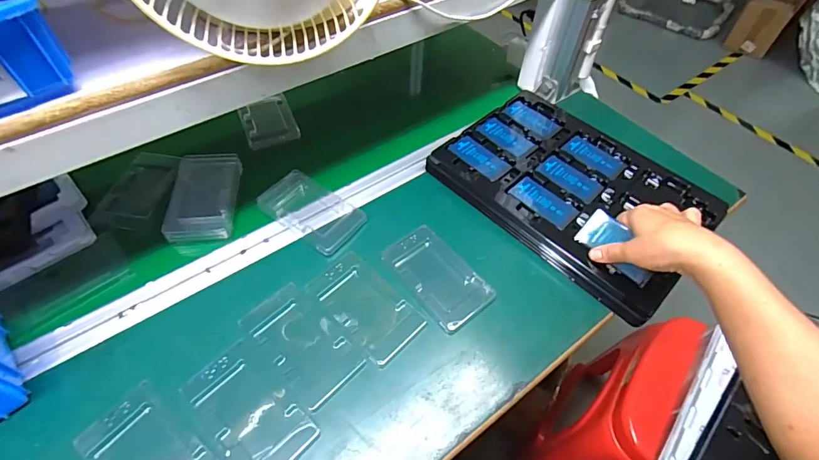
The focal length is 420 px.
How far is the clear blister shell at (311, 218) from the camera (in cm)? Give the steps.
Edges: (274, 184), (350, 238)
Physical size ≈ 12.1 cm
Apparent size = √((350 - 274)² + (238 - 184)²) = 93 px
Distance = focal length × physical size / apparent size = 420 × 12.1 / 93 = 54.6 cm
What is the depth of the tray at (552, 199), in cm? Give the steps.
Edges: (463, 130), (675, 286)
Physical size ≈ 35.7 cm
Apparent size = √((675 - 463)² + (286 - 130)²) = 263 px
Distance = focal length × physical size / apparent size = 420 × 35.7 / 263 = 57.0 cm
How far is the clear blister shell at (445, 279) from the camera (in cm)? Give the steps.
Edges: (405, 236), (473, 316)
Physical size ≈ 12.5 cm
Apparent size = √((473 - 405)² + (316 - 236)²) = 105 px
Distance = focal length × physical size / apparent size = 420 × 12.5 / 105 = 50.0 cm
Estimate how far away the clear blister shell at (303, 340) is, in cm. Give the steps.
Edges: (265, 299), (339, 390)
Physical size ≈ 12.3 cm
Apparent size = √((339 - 265)² + (390 - 299)²) = 117 px
Distance = focal length × physical size / apparent size = 420 × 12.3 / 117 = 44.2 cm
